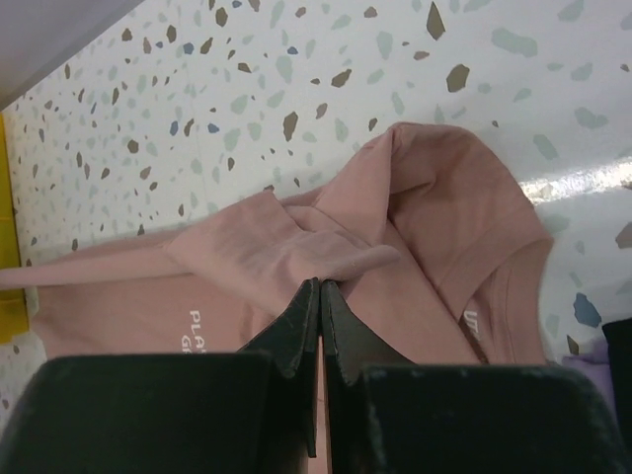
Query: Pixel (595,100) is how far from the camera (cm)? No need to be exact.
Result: 23 cm
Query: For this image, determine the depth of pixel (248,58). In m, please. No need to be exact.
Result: 0.36 m
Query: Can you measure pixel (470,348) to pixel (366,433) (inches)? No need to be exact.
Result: 10 in
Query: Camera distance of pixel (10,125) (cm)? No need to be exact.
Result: 59 cm
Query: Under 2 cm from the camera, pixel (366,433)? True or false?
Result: False
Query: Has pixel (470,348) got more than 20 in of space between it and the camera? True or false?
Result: False
